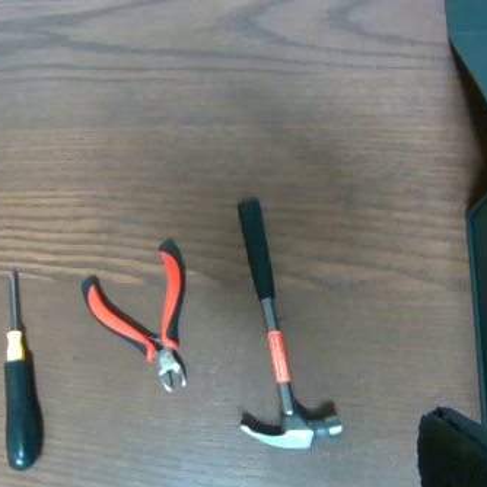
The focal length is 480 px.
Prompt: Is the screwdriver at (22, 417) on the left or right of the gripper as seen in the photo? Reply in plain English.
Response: The screwdriver at (22, 417) is positioned to the gripper's left.

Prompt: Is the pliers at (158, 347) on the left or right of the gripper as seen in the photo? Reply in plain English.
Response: The pliers at (158, 347) is positioned to the gripper's left.

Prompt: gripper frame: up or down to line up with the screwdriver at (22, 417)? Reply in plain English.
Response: To aim directly at the screwdriver at (22, 417), the end effector must shift, in its own frame, down.

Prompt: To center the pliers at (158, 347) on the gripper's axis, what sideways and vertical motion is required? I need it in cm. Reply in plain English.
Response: The in-plane displacement from the gripper axis to the pliers at (158, 347) amounts to 2.5 cm to the left and 13.7 cm down.

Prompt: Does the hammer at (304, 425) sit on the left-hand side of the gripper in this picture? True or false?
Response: false

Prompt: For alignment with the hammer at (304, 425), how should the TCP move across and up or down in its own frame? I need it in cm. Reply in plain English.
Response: To line the gripper up with the hammer at (304, 425) in its own frame, it should move 7.4 cm to the right and 16.1 cm down.

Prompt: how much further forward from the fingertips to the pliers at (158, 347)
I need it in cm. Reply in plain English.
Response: Along where the gripper points, the separation between its tips and the pliers at (158, 347) is 21.5 cm.

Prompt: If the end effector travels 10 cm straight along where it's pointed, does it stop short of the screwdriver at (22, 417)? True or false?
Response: true

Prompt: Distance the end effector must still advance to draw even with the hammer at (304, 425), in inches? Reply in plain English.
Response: The forward distance from the fingertips along the gripper's pointing direction to the hammer at (304, 425) is 6.4 in.

